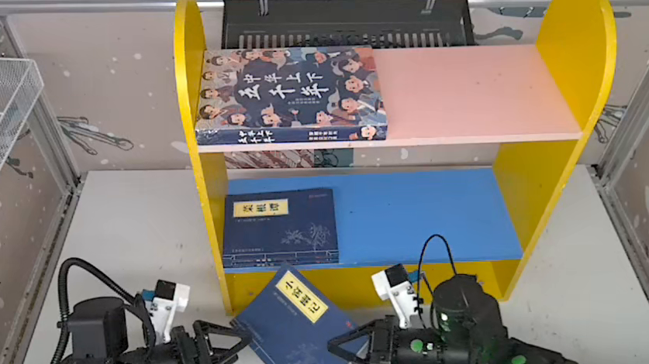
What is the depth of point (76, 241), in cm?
112.6
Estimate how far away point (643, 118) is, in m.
1.140
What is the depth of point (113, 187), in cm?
123.8
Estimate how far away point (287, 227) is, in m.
0.924
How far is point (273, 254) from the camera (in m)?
0.894
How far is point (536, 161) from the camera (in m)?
0.769
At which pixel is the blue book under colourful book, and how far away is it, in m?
(271, 228), 0.928 m
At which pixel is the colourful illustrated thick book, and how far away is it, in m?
(250, 94), 0.723 m
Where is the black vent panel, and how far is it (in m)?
(286, 23), 0.955 m
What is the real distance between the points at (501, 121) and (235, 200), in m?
0.451
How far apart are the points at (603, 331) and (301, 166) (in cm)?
67.3
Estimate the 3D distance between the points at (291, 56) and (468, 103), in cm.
24.8
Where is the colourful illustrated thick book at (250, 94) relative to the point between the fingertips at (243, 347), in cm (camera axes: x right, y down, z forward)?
1.6, -33.5, -5.0
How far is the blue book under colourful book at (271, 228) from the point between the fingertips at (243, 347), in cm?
22.5
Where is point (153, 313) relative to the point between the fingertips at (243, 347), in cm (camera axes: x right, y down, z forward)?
-11.5, -5.1, -2.4
